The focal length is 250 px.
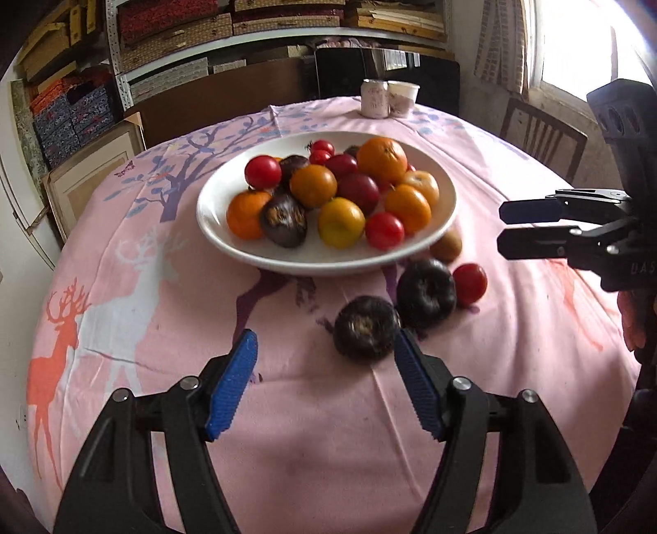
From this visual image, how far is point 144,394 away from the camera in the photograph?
0.415 feet

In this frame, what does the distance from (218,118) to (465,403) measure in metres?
1.28

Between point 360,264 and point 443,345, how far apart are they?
0.08 meters

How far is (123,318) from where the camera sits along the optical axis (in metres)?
0.17

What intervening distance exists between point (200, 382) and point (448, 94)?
1763 mm

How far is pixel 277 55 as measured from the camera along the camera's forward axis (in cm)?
89.9

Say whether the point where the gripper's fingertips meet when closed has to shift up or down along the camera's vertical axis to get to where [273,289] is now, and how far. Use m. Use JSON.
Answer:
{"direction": "up", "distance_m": 0.021}

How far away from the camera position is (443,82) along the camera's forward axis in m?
1.09

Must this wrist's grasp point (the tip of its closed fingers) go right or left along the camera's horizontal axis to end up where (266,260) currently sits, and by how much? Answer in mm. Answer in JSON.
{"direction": "left", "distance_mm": 37}

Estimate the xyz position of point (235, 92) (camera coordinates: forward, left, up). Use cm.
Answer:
(90.4, 41.2, 82.3)

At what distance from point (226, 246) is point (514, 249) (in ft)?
0.60

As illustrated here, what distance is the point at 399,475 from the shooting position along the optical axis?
97 mm

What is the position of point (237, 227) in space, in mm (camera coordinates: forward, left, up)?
(194, 70, 35)

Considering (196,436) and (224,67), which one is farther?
(224,67)

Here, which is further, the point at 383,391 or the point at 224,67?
the point at 224,67

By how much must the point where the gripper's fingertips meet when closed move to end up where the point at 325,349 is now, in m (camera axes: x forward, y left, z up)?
(0.023, -0.001, -0.015)

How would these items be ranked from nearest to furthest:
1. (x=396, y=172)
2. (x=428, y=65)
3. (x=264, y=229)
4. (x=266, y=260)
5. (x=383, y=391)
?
1. (x=383, y=391)
2. (x=266, y=260)
3. (x=264, y=229)
4. (x=396, y=172)
5. (x=428, y=65)

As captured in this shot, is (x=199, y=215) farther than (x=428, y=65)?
No

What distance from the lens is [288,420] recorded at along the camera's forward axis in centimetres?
12.4

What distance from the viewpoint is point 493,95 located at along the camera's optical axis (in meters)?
0.99

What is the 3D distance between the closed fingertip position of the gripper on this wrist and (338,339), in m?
0.01

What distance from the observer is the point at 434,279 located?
0.15m

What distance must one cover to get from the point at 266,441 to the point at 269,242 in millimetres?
150

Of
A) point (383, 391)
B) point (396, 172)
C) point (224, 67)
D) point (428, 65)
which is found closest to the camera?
point (383, 391)

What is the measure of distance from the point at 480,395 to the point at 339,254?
14.3cm

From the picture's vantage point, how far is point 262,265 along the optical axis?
6.23 inches

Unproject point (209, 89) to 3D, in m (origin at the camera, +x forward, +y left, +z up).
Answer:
(0.844, 0.529, 0.828)
